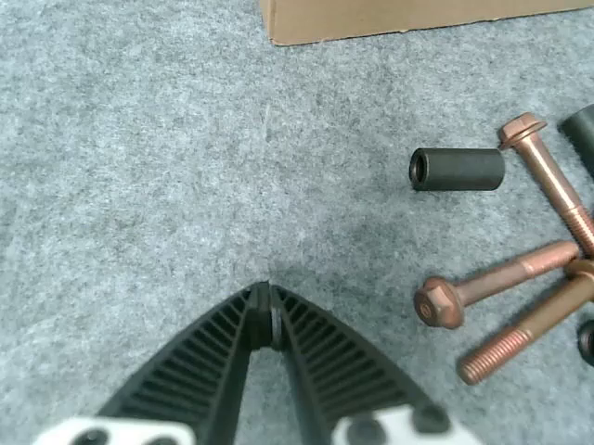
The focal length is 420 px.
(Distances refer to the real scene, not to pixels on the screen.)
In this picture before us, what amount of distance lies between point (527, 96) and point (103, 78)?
0.198 m

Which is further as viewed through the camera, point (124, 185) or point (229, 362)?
point (124, 185)

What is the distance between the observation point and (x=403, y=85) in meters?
0.199

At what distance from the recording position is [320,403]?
8.2 cm

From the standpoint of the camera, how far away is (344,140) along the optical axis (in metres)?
0.186

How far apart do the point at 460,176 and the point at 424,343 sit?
69mm

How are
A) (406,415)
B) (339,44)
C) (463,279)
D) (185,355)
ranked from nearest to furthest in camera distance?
(406,415) → (185,355) → (463,279) → (339,44)

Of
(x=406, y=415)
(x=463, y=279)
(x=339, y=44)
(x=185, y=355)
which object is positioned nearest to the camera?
(x=406, y=415)

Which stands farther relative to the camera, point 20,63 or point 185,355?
point 20,63

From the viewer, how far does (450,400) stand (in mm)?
157

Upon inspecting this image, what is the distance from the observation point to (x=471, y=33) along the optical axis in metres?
0.215

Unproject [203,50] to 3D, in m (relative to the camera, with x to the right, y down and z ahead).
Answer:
(-0.042, -0.079, 0.193)

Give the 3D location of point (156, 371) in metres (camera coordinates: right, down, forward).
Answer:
(-0.030, 0.032, 0.091)

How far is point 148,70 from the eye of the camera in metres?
0.186

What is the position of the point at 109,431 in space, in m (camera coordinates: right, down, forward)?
(-0.031, 0.035, 0.071)

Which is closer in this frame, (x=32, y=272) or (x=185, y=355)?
(x=185, y=355)

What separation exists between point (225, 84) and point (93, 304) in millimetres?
107

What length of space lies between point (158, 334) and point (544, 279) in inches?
6.17

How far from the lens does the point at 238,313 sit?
0.115 meters

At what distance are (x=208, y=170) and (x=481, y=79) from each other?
0.140 meters

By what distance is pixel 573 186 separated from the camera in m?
0.192

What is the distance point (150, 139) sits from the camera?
0.176 meters
